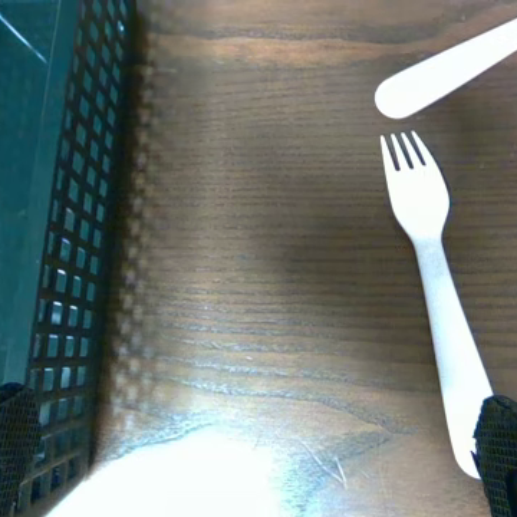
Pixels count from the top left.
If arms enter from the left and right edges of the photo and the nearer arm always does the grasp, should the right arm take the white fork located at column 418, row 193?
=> Yes.
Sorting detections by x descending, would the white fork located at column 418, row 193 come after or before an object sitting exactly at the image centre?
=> Before.
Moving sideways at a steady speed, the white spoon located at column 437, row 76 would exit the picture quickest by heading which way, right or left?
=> Right.
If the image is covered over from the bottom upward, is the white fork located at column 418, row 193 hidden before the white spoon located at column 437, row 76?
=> Yes.
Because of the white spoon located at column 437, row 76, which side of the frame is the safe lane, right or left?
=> Left.
